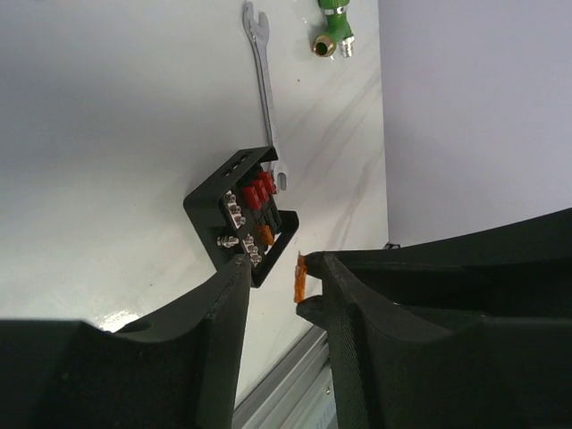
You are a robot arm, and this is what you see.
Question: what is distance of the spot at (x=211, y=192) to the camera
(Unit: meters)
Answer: 0.247

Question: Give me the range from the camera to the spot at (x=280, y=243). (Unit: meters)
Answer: 0.313

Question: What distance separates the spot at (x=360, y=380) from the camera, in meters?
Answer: 0.069

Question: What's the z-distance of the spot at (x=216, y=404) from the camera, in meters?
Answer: 0.086

